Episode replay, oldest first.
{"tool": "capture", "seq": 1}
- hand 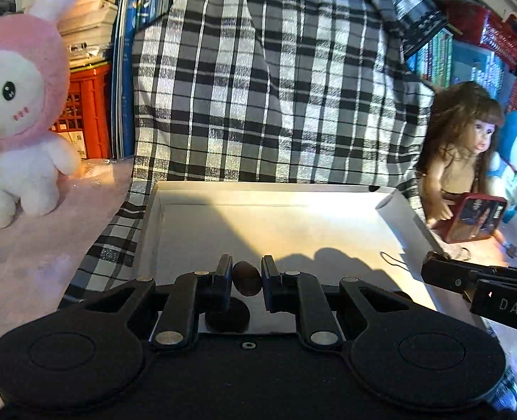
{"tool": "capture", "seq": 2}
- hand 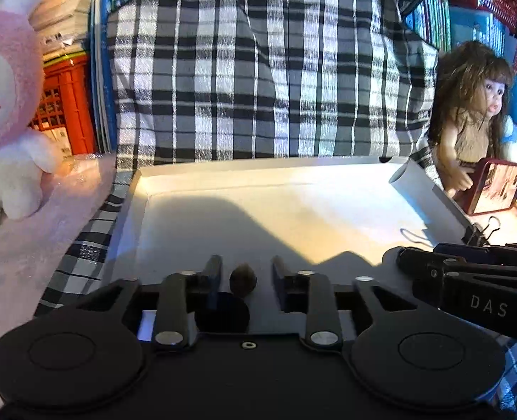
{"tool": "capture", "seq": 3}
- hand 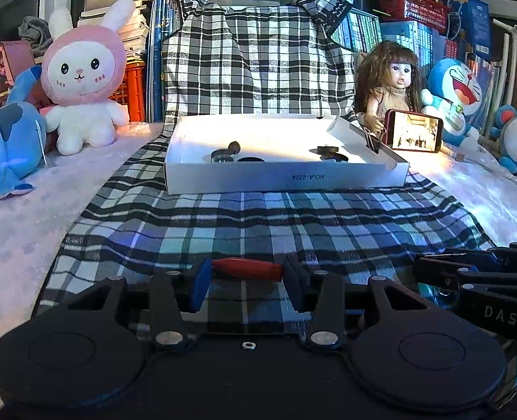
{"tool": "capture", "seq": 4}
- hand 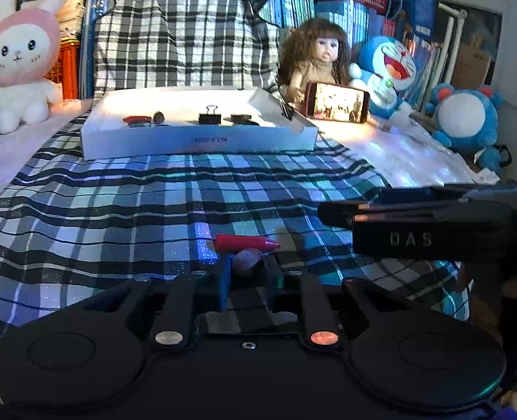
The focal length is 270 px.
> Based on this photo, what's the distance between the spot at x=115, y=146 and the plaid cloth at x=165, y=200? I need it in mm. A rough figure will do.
Close to 106 millimetres.
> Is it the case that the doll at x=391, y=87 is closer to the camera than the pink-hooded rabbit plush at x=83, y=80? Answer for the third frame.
no
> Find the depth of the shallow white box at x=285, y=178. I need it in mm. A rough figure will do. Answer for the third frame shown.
About 277 millimetres.
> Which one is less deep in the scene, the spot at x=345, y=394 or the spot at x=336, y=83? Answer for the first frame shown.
The spot at x=345, y=394 is closer.
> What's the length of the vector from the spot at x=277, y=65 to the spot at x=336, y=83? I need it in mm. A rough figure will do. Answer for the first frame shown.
It's about 76 millimetres.
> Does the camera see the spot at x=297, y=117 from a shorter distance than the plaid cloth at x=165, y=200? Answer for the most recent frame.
no
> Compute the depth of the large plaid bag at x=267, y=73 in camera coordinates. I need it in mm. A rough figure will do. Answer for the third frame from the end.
Looks like 247 millimetres.
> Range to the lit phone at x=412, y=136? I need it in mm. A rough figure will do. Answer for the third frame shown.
455 millimetres.
